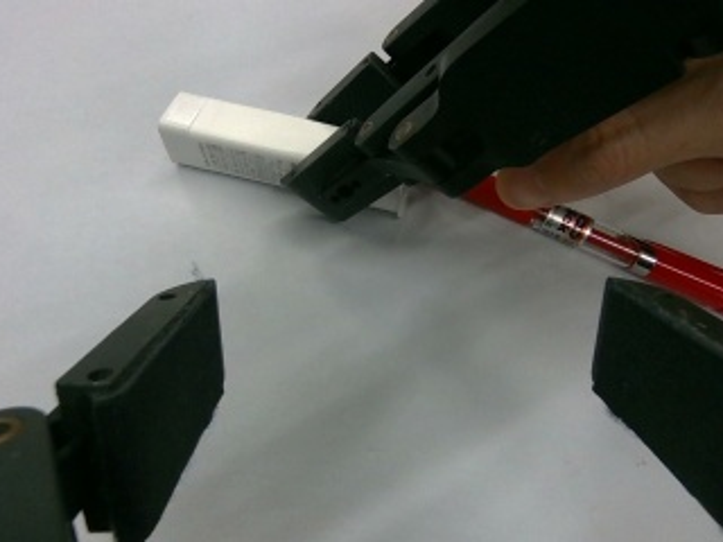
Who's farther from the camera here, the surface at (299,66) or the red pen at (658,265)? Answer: The surface at (299,66).
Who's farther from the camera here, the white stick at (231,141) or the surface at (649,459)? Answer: The white stick at (231,141).
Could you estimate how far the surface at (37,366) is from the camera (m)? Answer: Around 0.147 metres.
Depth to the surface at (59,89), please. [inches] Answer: Around 7.8 inches.
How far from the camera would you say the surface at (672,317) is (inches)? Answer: Around 2.9 inches.
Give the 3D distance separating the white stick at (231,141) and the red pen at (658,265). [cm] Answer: Around 15.1 centimetres.
